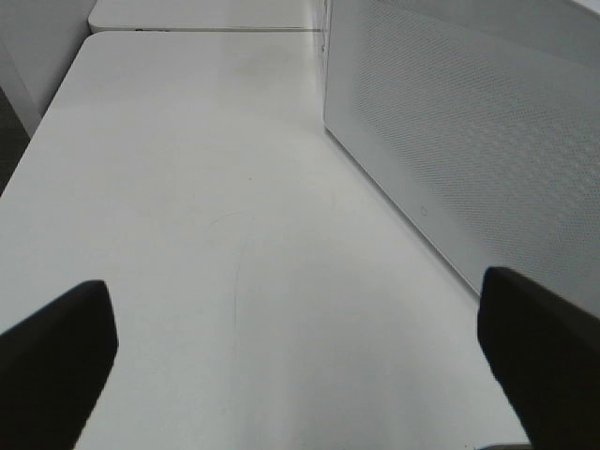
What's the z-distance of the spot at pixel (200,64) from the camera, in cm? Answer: ~69.6 cm
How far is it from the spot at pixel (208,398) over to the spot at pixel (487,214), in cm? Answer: ~25.8 cm
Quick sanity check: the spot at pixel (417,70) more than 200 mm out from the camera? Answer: yes
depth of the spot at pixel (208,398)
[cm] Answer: ~35.6 cm
